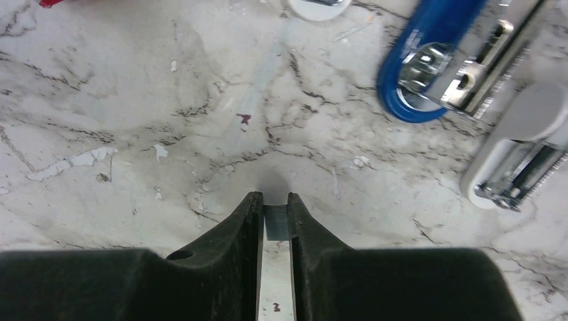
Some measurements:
| the point at x=89, y=225 observed depth (mm) | 168 |
| direct distance the point at x=143, y=56–the point at x=295, y=69 (mm) | 66 |
| the point at x=423, y=27 ↔ the point at x=89, y=225 distance (mm) | 199 |
| farthest of the point at x=63, y=144 and the point at x=423, y=27 | point at x=63, y=144 |
